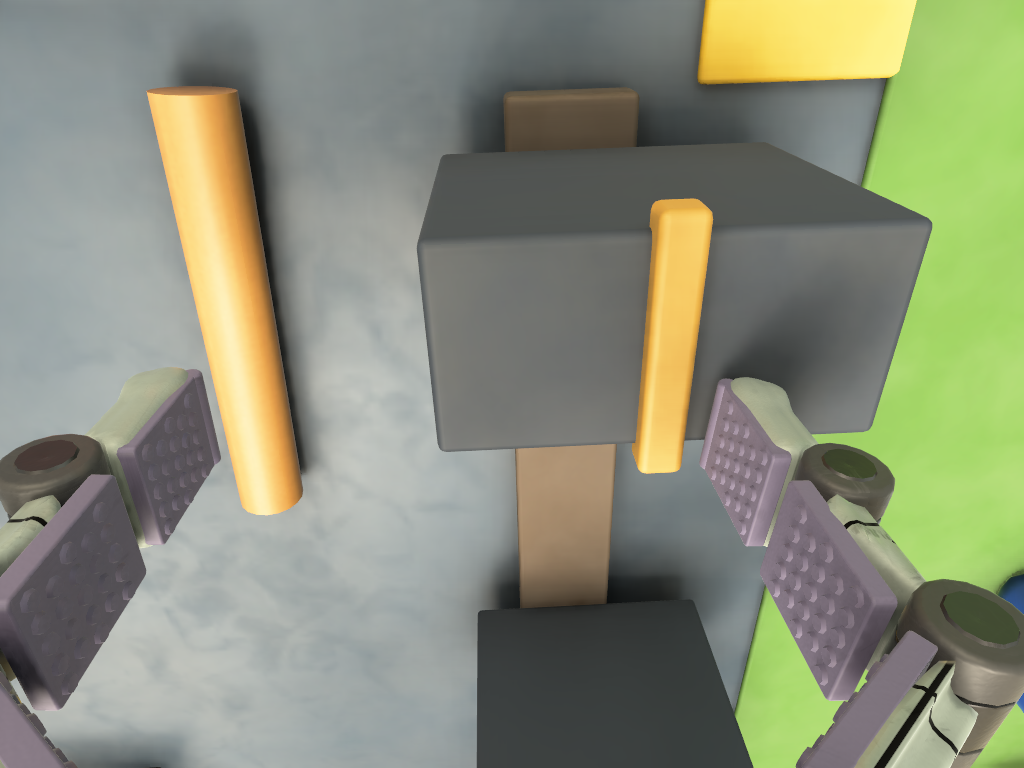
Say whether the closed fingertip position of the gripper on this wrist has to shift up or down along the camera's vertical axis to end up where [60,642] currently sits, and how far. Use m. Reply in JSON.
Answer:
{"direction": "down", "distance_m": 0.029}

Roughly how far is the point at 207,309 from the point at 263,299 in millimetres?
17

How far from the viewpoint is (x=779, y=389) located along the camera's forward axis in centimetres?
13.2

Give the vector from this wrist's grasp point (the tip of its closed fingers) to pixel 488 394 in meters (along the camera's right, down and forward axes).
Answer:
(0.005, -0.005, -0.001)

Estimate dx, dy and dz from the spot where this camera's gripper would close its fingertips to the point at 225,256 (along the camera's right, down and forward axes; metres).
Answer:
(-0.079, -0.046, 0.059)

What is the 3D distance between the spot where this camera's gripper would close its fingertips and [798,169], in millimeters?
105

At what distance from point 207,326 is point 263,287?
0.022 m

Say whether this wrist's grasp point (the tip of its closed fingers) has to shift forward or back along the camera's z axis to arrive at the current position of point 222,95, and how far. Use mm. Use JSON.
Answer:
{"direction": "forward", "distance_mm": 41}

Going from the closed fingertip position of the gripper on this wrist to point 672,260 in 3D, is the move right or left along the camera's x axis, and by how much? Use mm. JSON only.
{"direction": "right", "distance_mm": 40}

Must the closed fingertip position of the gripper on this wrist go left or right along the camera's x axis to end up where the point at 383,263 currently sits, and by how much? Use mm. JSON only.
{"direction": "left", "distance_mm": 35}

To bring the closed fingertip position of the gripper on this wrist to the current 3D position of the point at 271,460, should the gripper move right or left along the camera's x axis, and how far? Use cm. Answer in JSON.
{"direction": "left", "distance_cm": 8.0}

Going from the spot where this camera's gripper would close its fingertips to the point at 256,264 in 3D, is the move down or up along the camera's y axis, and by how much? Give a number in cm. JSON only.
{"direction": "up", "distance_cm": 4.5}

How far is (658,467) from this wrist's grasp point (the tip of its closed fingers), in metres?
0.045

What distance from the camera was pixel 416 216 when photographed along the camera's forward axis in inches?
8.59

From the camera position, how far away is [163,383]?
0.400 ft

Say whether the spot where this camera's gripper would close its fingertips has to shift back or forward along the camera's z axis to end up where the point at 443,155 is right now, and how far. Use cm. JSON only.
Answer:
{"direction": "forward", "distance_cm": 5.2}

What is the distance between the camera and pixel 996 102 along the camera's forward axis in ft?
0.668

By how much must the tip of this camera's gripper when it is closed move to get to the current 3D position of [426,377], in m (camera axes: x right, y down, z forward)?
(-0.023, -0.009, 0.110)

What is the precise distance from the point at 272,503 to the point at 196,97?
0.144 m

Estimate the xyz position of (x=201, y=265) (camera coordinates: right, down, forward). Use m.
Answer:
(-0.096, -0.037, 0.200)
